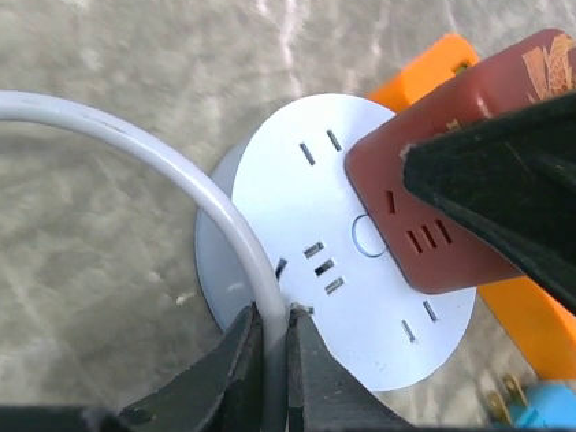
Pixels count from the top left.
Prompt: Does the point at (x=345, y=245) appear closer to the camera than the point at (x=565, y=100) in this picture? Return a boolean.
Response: false

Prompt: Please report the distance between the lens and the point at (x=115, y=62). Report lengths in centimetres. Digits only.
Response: 17.9

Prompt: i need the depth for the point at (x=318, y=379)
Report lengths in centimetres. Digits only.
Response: 9.2

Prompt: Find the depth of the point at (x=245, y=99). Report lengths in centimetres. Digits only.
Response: 20.1

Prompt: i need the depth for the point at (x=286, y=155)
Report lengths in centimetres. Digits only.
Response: 16.7

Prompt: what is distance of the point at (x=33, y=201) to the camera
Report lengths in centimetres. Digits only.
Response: 15.4

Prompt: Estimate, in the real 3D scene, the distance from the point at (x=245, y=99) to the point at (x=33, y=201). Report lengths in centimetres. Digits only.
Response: 8.4

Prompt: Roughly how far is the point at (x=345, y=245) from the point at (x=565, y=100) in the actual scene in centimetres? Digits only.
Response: 7.9

